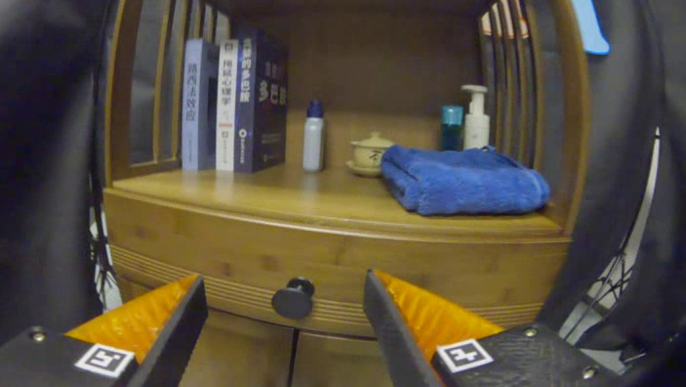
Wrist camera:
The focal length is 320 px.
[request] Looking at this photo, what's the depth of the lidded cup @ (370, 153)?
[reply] around 54 centimetres
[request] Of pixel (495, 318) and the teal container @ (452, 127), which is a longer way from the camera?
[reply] the teal container @ (452, 127)
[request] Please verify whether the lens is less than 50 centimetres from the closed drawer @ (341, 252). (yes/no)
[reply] yes
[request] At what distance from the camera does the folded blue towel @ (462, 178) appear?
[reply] around 33 centimetres
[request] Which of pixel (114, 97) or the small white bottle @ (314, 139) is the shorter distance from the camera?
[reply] pixel (114, 97)
